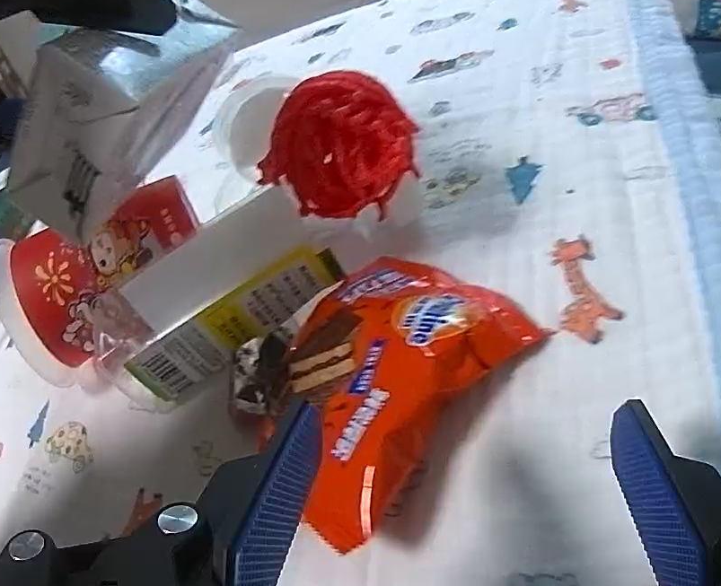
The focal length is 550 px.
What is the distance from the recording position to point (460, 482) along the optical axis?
170mm

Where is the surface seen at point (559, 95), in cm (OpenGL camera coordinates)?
(10.9, 11.2, -28.3)

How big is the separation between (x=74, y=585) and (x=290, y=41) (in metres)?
0.56

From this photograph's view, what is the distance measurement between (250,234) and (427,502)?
0.13 meters

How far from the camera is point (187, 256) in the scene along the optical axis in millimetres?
256

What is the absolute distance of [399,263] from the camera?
235 millimetres

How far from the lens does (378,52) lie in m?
0.42

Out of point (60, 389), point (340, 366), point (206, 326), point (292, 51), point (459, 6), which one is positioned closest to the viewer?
point (340, 366)

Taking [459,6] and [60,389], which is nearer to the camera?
[60,389]

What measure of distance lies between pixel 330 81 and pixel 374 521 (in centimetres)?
15.6

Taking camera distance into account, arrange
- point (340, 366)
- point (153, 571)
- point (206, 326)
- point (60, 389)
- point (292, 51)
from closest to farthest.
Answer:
point (153, 571) < point (340, 366) < point (206, 326) < point (60, 389) < point (292, 51)

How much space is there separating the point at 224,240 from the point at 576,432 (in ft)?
0.55

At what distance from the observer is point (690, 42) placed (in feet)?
2.46

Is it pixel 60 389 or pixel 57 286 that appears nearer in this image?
pixel 57 286

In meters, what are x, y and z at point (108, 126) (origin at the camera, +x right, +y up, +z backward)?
(-0.080, 0.049, -0.153)

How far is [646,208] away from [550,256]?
47mm

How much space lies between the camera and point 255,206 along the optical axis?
240mm

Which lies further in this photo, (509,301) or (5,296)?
(5,296)

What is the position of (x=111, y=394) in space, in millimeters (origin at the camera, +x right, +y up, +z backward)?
(-138, -55, -278)

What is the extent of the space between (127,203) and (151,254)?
3.1 centimetres

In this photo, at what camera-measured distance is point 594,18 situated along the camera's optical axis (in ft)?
1.08

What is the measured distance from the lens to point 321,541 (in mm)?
177

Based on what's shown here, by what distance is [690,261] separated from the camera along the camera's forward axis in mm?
179
